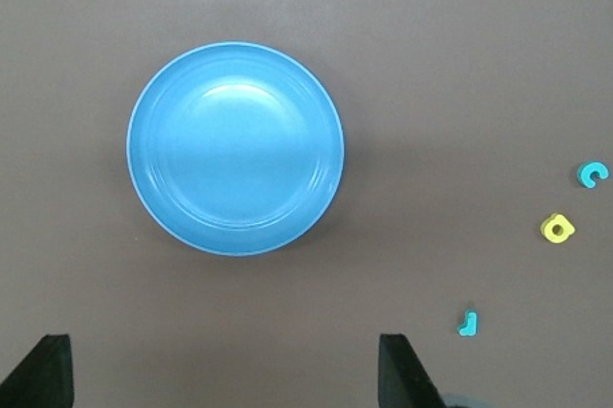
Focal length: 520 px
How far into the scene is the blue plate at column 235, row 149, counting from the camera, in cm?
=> ~49 centimeters
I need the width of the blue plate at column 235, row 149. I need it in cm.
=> ~20 centimeters
